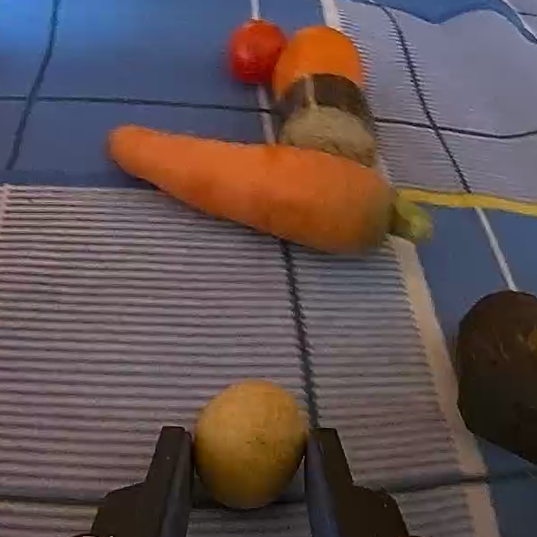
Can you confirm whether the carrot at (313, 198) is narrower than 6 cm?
Yes
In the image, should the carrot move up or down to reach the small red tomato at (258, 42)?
Up
